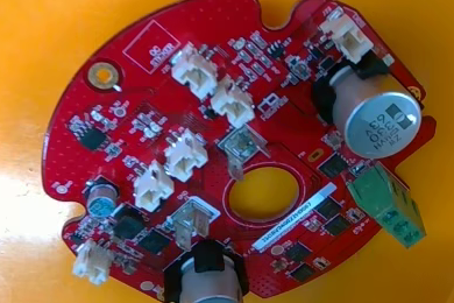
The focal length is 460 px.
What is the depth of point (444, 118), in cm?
11.8
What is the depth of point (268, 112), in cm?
10.4
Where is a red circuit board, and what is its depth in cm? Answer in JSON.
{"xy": [232, 32], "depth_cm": 9.3}
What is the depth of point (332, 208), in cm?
12.1
